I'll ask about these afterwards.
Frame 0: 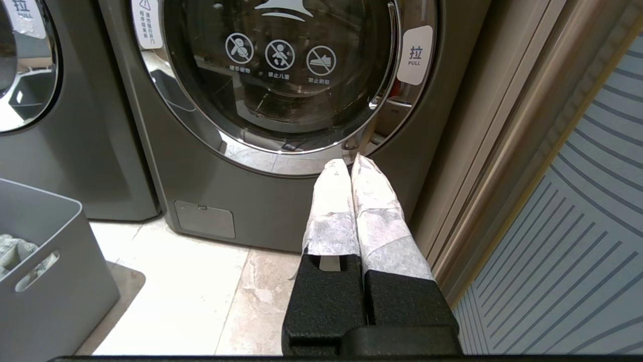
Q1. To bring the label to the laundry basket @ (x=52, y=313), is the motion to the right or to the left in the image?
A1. left

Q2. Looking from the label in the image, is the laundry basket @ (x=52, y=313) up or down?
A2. down

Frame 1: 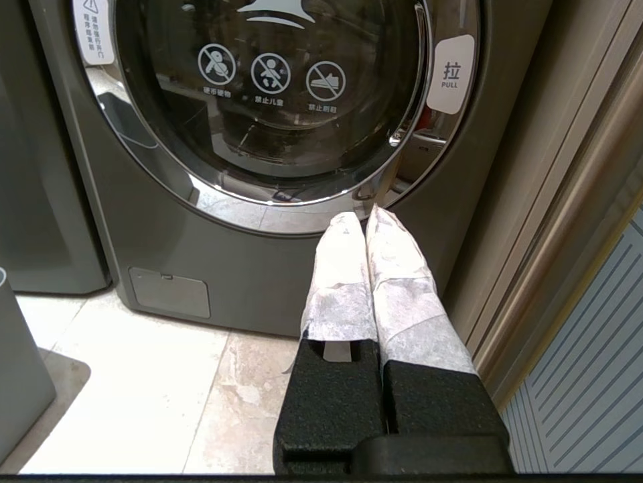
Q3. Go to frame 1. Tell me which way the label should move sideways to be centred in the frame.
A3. left

